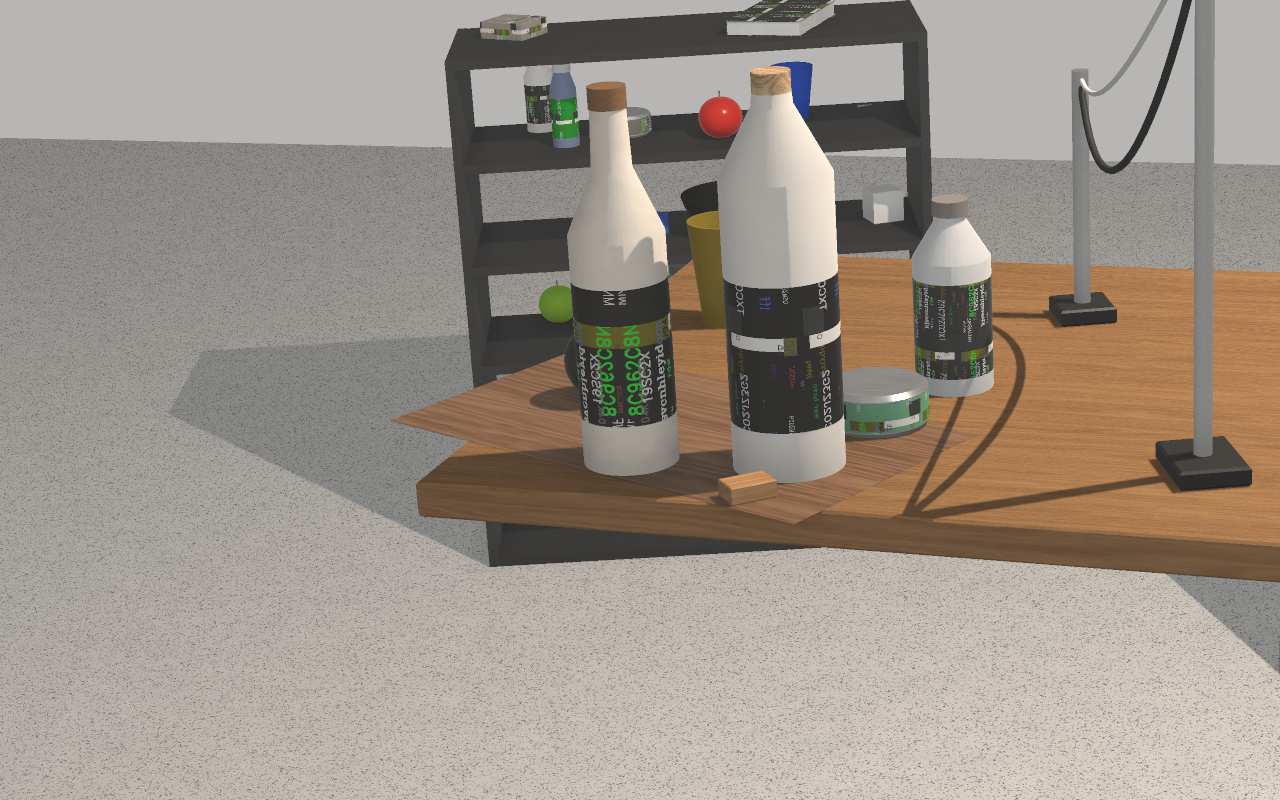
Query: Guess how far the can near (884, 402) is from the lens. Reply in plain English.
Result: Around 205 cm.
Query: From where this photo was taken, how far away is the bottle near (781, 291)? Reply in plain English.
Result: 193 cm, roughly.
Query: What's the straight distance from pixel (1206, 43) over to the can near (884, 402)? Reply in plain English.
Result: They're about 39 cm apart.
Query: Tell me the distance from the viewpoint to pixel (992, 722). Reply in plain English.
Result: Its depth is about 357 cm.
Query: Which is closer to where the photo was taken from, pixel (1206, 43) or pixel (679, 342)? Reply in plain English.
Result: Should be pixel (1206, 43).
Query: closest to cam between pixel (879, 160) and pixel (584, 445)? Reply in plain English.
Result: pixel (584, 445)
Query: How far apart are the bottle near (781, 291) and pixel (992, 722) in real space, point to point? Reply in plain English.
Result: roughly 177 cm
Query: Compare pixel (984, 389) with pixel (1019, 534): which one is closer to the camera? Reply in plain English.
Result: Pixel (1019, 534) is the nearer one.
